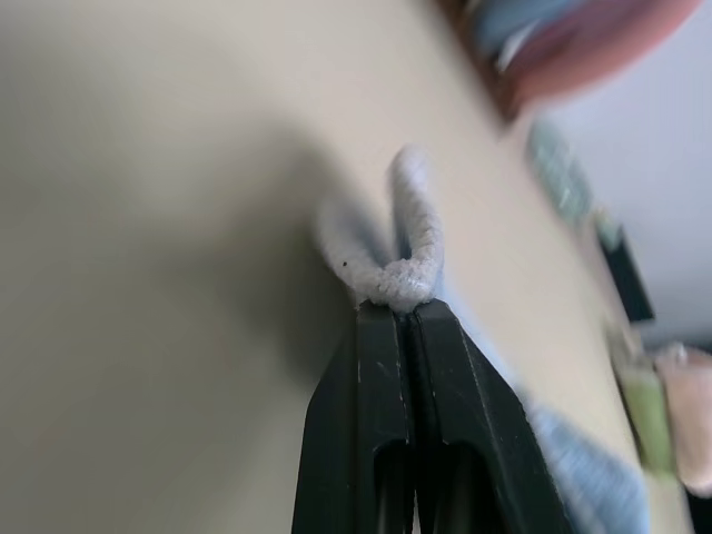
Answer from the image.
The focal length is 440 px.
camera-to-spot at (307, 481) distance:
5.6 cm
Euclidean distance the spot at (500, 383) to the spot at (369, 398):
2.0 cm
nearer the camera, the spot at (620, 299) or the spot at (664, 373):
the spot at (664, 373)
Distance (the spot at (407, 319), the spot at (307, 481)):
3.4 cm
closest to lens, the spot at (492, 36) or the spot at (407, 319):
the spot at (407, 319)
